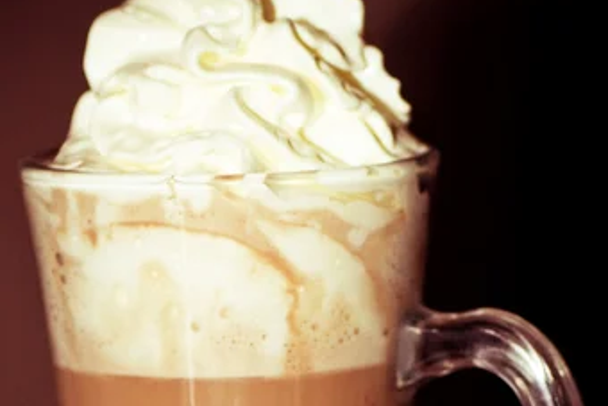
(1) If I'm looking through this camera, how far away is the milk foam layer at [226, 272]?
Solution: Roughly 18.5 inches
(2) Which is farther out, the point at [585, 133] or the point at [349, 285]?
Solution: The point at [585, 133]
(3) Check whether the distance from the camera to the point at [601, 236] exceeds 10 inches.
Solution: Yes
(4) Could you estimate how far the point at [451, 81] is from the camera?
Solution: Roughly 23.4 inches
